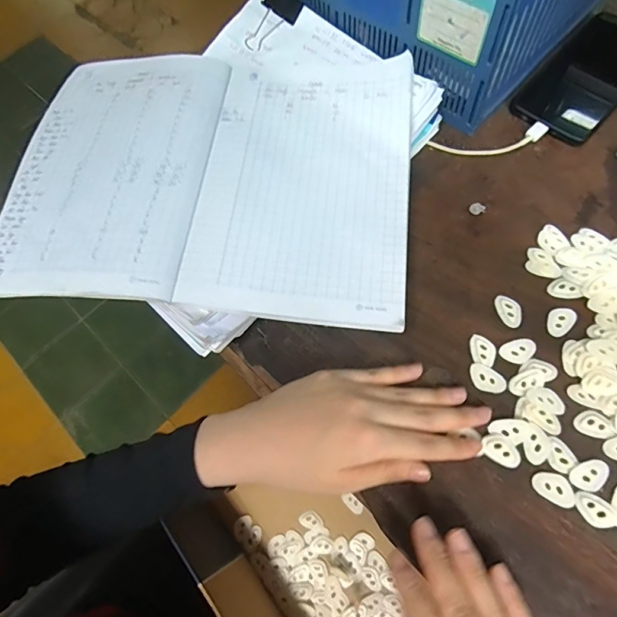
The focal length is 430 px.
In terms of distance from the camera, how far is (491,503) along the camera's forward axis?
28.2 cm

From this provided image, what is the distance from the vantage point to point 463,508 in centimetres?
28.1

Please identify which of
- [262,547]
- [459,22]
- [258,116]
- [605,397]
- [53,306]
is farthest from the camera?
[53,306]

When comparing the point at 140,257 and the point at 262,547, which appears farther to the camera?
the point at 262,547

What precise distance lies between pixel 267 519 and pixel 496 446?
0.275 meters

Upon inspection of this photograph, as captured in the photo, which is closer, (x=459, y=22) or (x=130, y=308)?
(x=459, y=22)

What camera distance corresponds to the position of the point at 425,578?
232 mm

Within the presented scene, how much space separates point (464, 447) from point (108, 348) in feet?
3.526

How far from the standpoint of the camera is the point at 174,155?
36.4cm

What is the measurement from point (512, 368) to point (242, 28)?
39.6cm

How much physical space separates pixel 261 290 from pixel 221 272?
0.033 metres

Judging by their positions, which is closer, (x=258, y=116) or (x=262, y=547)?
(x=258, y=116)

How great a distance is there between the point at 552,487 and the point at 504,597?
0.081m

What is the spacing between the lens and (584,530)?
0.891 feet

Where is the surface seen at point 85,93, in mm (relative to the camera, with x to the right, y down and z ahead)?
(-211, -203, 410)

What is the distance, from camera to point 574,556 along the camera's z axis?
0.266 metres

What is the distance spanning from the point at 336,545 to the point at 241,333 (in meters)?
0.267

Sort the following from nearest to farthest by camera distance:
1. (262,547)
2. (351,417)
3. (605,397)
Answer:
(351,417) < (605,397) < (262,547)

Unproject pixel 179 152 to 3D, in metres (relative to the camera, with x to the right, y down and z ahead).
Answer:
(-0.109, -0.132, 0.366)

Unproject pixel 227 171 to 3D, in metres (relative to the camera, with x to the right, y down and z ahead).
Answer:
(-0.068, -0.115, 0.362)

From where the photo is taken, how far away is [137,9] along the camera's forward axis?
1.597 meters

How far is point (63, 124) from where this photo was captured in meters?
0.404

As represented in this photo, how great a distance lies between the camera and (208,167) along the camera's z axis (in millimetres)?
363
